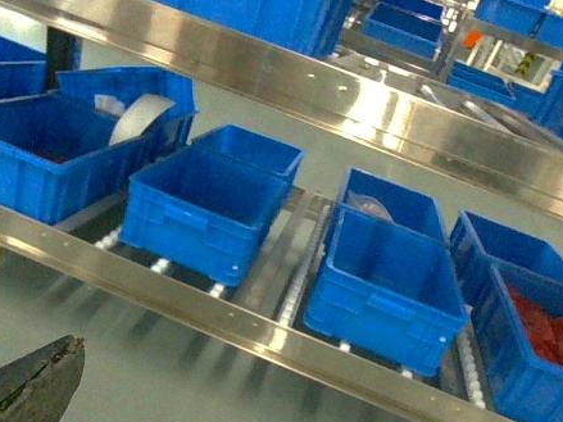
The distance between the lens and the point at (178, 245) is 117 cm.
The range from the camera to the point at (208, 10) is 87 cm.
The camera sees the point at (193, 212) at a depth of 113 cm.
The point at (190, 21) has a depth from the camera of 86 cm.
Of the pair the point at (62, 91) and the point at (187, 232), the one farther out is the point at (62, 91).
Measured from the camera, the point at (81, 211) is 125 cm away.
